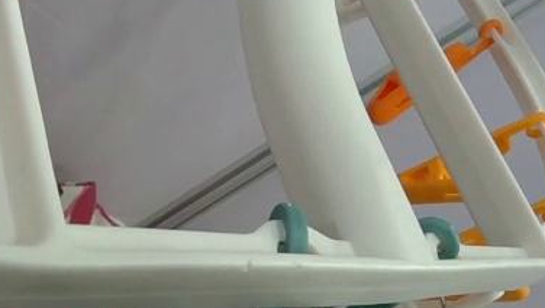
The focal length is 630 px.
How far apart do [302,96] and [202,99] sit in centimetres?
58.2

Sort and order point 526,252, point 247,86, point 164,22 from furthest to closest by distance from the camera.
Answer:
point 247,86, point 164,22, point 526,252

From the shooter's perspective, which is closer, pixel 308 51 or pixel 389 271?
pixel 389 271

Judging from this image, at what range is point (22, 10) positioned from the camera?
0.523m

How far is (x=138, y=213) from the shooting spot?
86.1cm

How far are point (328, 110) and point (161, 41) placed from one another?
1.648 feet

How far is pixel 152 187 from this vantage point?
828mm

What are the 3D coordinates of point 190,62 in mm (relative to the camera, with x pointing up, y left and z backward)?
(94, 86, -660)

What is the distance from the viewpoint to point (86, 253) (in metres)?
0.082

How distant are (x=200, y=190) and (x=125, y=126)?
0.651 feet

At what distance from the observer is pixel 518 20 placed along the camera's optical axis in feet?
2.585

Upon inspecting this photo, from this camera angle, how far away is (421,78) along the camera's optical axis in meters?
0.219

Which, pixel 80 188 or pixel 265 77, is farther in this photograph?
pixel 80 188

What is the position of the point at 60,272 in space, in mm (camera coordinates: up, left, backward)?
(-15, 28, -79)

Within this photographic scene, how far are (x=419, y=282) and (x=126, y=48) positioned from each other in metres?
0.523

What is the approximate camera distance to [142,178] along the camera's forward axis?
79.8 centimetres

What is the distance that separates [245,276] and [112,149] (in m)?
0.646

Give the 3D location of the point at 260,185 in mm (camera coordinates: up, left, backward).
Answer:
(-45, 18, -859)

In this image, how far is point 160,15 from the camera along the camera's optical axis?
0.592 meters

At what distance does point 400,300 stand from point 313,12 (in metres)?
0.068

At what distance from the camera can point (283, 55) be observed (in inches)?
5.73

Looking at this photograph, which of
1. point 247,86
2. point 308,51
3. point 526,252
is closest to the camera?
point 308,51

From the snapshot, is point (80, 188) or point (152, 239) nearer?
point (152, 239)
